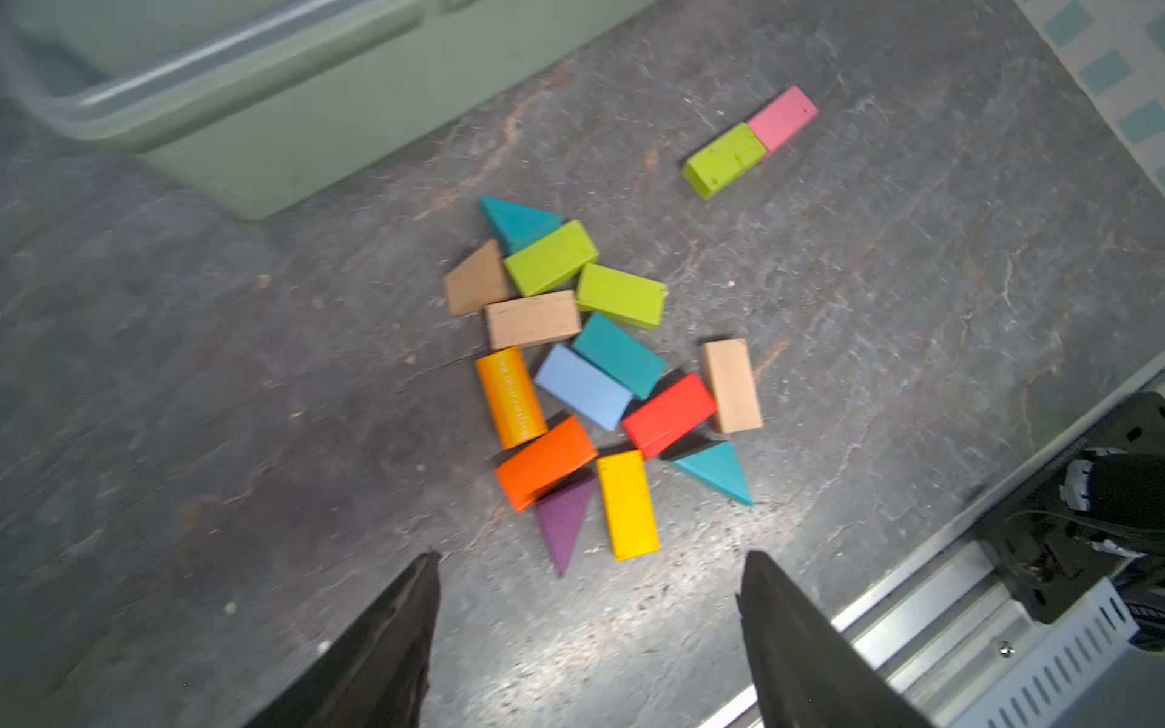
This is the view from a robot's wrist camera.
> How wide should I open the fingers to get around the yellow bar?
3.0 cm.
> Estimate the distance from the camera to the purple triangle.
23.8 cm.
